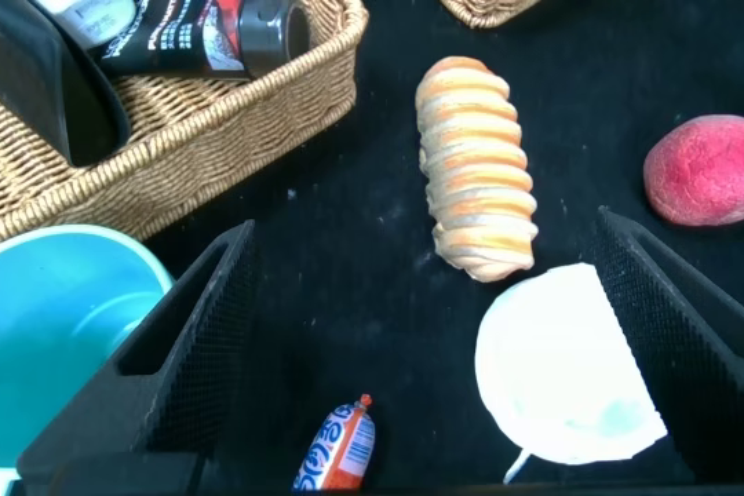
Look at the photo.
Compute the position of the roll relative to the camera in centimeters. Axis convention: x right, y down, z forward.

4.9, -4.5, 24.8

In centimeters, what is the displacement from the camera's optical center to the lid? Use the axes x right, y down, z forward.

9.6, 6.6, 24.6

I need the 3D location of the small orange sausage in the camera's coordinate frame (x right, y down, z forward). What is it in centimeters?

-2.3, 9.2, 20.1

